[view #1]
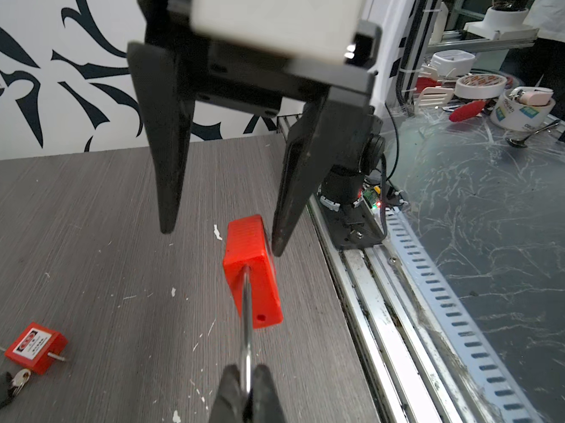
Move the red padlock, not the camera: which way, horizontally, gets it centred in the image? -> right
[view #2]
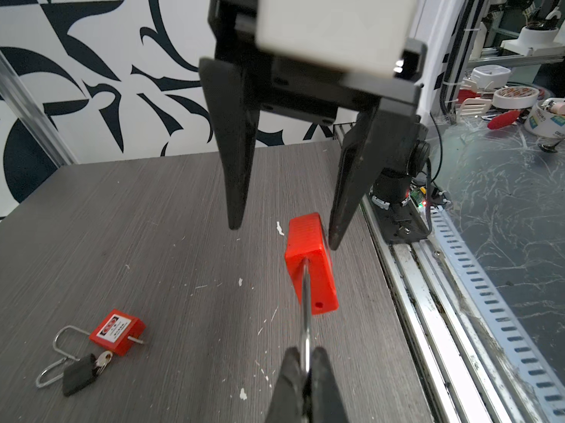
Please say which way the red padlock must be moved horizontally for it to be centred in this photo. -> right
